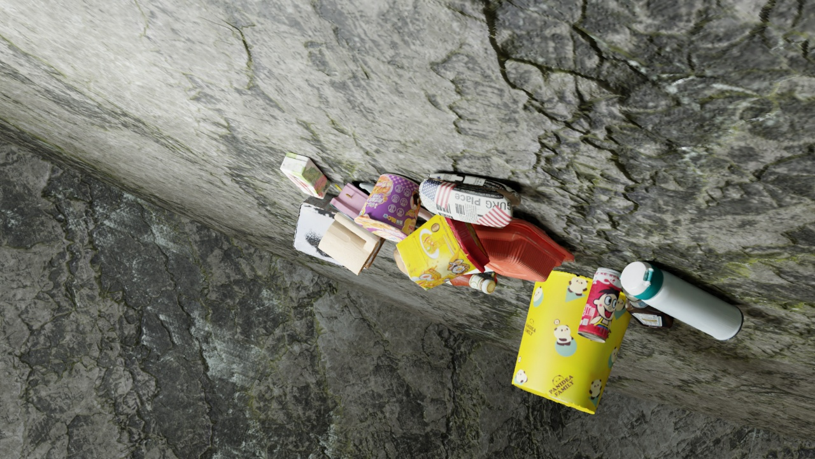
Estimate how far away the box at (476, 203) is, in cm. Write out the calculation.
Opposite edges: (420, 185), (518, 204)
True size across the view: about 15.4 cm
Size in the image = sqrt((518 - 420)^2 + (204 - 185)^2) = 100 px
Focal length: about 580 px
Distance = focal length * true size / size in the image = 580 * 15.4 / 100 = 89.3 cm
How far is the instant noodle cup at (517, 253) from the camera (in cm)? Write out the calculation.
Opposite edges: (478, 238), (574, 257)
True size across the view: about 17.8 cm
Size in the image = sqrt((574 - 478)^2 + (257 - 238)^2) = 98 px
Distance = focal length * true size / size in the image = 580 * 17.8 / 98 = 105.3 cm
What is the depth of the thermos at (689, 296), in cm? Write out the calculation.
Opposite edges: (622, 270), (740, 329)
True size across the view: about 22.7 cm
Size in the image = sqrt((740 - 622)^2 + (329 - 270)^2) = 132 px
Distance = focal length * true size / size in the image = 580 * 22.7 / 132 = 99.7 cm
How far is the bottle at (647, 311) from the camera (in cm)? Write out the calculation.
Opposite edges: (623, 292), (673, 320)
True size across the view: about 11.4 cm
Size in the image = sqrt((673 - 623)^2 + (320 - 292)^2) = 57 px
Distance = focal length * true size / size in the image = 580 * 11.4 / 57 = 116.0 cm
